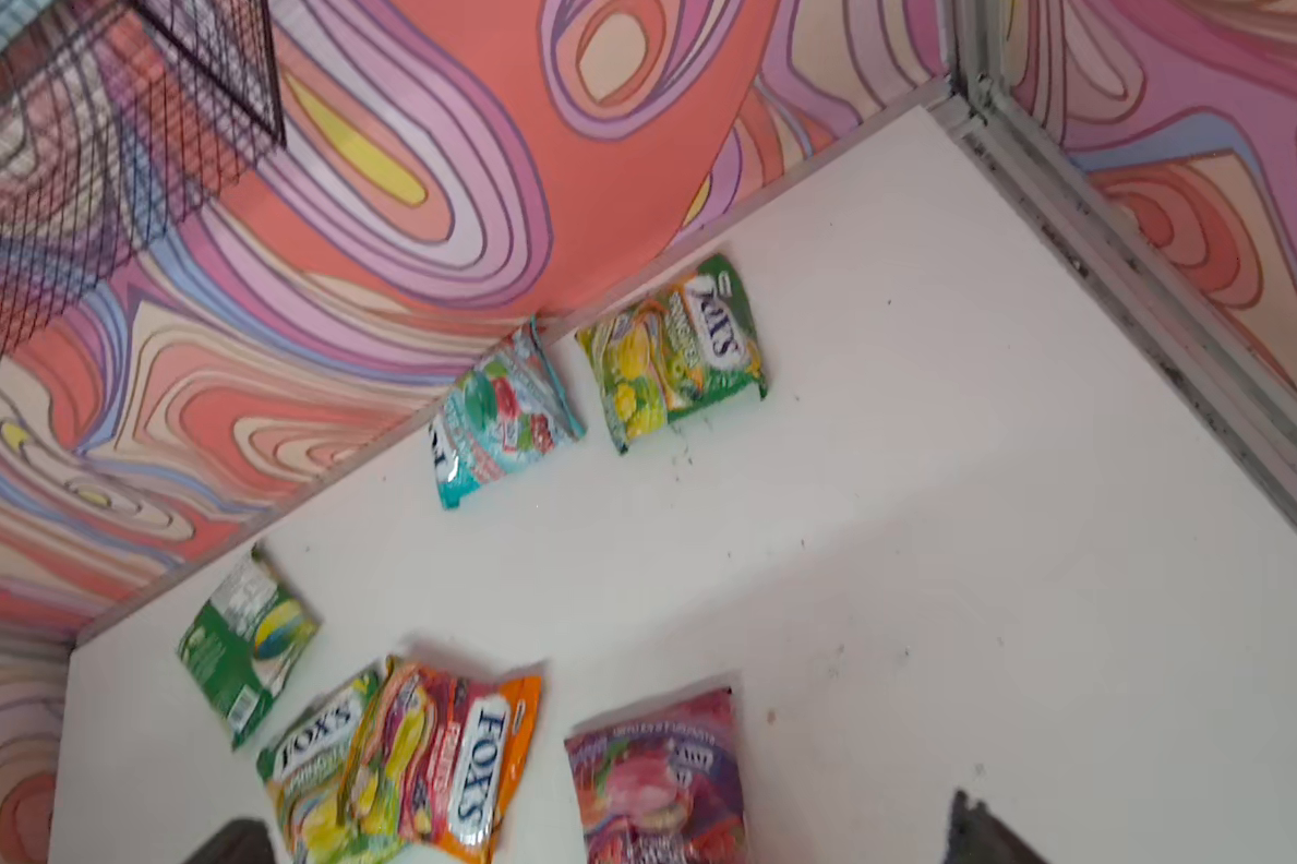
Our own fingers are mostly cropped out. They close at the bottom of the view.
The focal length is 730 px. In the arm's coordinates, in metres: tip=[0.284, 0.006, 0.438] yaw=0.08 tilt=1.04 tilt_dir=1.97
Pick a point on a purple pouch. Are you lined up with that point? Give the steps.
Purple pouch: at (657, 775)
Spot straight below the gripper: (927, 856)
Gap right in the picture ≈ -0.154 m
Gap up in the picture ≈ 0.045 m
Picture right, in the arm's axes = (cos(yaw), sin(yaw)) = (cos(0.08), sin(0.08)) = (0.997, 0.080)
Picture up, in the arm's axes = (-sin(yaw), cos(yaw)) = (-0.080, 0.997)
Move = gap right × picture right + gap up × picture up = -0.154 × (0.997, 0.080) + 0.045 × (-0.080, 0.997) = (-0.157, 0.033) m
Goal = tip + move = (0.284, 0.006) + (-0.157, 0.033) = (0.127, 0.039) m
Distance to move = √((-0.157)² + 0.033²) = 0.160 m
Lined up (within 0.02 m)? 0.160 ≥ 0.02, so no
